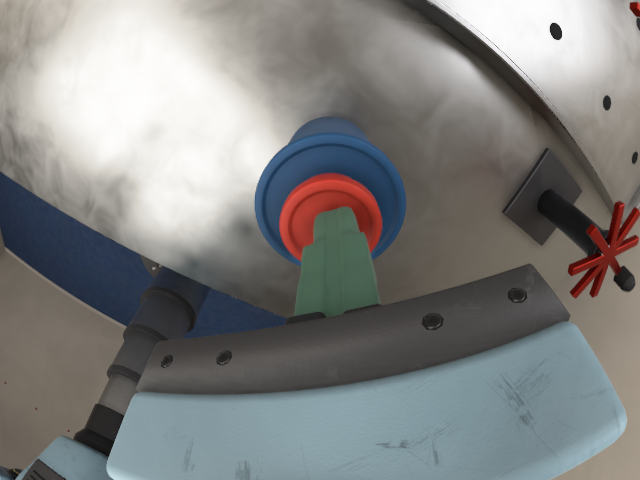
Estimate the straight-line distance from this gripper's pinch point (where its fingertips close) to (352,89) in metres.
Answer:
0.158

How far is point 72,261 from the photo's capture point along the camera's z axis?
1406 millimetres

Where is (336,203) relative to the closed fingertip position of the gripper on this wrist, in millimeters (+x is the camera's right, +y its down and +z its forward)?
(-1, -11, -4)

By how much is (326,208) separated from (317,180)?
1.6cm

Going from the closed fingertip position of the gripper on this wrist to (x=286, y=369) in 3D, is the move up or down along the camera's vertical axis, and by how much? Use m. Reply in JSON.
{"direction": "down", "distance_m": 0.036}

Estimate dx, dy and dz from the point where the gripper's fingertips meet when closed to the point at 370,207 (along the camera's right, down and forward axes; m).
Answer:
(0.017, -0.009, -0.005)

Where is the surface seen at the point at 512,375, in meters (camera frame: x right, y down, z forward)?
(0.034, 0.024, 0.038)

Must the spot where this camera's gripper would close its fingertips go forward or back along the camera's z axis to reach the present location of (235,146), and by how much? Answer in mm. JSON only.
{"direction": "forward", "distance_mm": 117}

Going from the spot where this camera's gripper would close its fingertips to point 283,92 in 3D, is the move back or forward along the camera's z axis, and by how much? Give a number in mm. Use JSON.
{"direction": "forward", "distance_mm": 89}

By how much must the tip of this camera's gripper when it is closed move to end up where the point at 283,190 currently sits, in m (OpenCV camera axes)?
(-0.031, -0.022, 0.016)

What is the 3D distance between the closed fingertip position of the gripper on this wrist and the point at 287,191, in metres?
0.040

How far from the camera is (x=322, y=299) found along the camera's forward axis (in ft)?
0.300

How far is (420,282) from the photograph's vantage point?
357mm

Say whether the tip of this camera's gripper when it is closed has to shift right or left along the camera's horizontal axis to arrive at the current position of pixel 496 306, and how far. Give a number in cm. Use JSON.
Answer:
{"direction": "right", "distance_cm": 2.8}

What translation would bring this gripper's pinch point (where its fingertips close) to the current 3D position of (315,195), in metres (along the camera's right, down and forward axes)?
(-0.012, -0.015, -0.006)

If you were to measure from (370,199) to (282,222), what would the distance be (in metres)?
0.048

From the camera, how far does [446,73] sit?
0.223m

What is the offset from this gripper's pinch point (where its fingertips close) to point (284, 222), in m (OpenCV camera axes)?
(-0.029, -0.002, 0.001)

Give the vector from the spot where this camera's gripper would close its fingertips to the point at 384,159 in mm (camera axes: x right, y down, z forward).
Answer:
(27, -38, 3)
